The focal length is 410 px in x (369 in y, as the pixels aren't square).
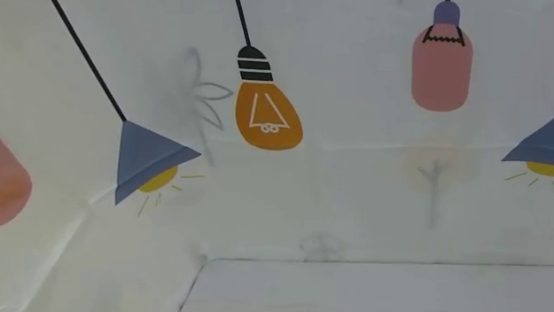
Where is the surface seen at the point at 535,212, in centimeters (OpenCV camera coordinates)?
(42.7, 10.1, 59.8)

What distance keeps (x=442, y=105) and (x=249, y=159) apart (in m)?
0.318

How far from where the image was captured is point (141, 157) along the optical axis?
657 mm

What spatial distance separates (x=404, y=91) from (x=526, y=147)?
20.5cm

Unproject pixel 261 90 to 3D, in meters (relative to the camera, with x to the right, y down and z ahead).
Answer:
(-0.018, -0.099, 0.597)

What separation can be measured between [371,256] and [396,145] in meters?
0.301

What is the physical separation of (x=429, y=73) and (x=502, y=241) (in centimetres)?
39.2

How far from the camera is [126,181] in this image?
25.59 inches

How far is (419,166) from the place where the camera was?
607mm

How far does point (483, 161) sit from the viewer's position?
22.40 inches

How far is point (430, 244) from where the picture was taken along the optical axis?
0.709m

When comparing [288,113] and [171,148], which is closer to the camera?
[288,113]

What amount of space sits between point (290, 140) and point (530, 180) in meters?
0.381

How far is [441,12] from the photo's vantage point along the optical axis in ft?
1.516

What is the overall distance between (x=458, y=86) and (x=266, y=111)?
272 mm

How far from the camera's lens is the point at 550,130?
0.502 m

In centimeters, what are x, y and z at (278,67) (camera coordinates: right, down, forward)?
(0.4, -12.8, 56.6)

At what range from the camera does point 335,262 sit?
79.7cm

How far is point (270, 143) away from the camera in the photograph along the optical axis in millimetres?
650
